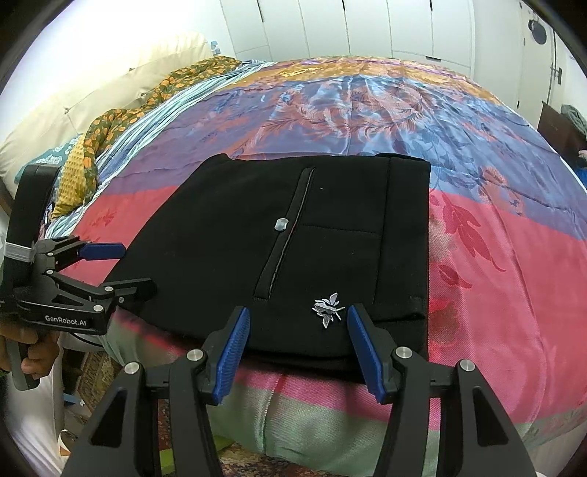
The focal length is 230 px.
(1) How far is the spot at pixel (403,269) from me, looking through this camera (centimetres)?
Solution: 13.2 centimetres from the camera.
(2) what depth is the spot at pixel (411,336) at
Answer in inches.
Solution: That's 4.4 inches.
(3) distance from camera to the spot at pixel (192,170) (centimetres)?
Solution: The spot at pixel (192,170) sits about 37.8 centimetres away.
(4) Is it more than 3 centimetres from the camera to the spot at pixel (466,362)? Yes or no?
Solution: Yes
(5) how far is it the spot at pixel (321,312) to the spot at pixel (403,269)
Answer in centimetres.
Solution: My estimate is 5.9 centimetres.
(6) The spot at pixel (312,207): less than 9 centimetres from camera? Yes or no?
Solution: No
